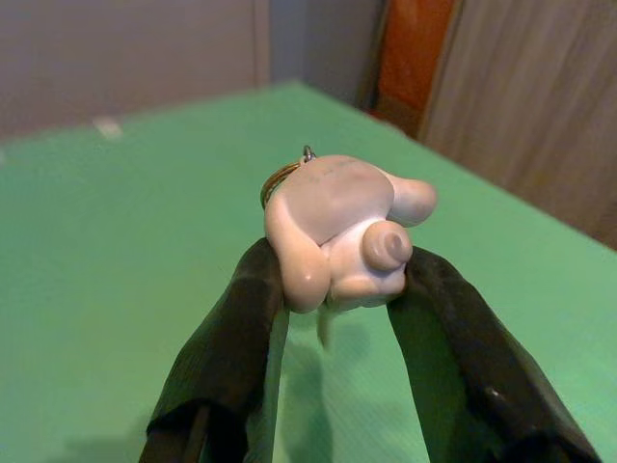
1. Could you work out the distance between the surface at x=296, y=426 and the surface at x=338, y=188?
~125 mm
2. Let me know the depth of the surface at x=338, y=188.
~87 mm
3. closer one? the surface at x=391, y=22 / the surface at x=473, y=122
the surface at x=473, y=122
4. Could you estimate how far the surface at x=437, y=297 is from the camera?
~74 mm
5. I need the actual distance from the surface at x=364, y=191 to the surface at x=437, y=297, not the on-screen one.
~29 mm
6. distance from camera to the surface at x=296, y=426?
~170 mm
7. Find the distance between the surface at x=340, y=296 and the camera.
~85 mm
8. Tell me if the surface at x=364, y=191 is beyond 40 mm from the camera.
yes
